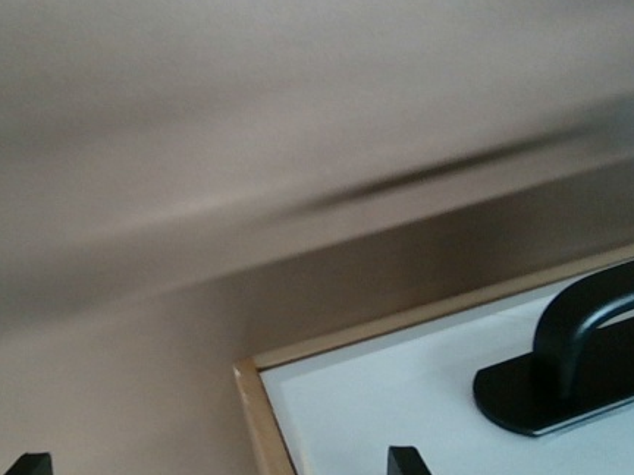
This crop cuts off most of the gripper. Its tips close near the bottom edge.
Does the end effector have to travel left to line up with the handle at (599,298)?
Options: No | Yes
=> No
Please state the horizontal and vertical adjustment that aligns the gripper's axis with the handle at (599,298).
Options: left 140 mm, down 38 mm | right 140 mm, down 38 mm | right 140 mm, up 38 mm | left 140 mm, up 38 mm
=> right 140 mm, up 38 mm
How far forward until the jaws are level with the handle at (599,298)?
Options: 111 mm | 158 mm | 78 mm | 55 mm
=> 55 mm
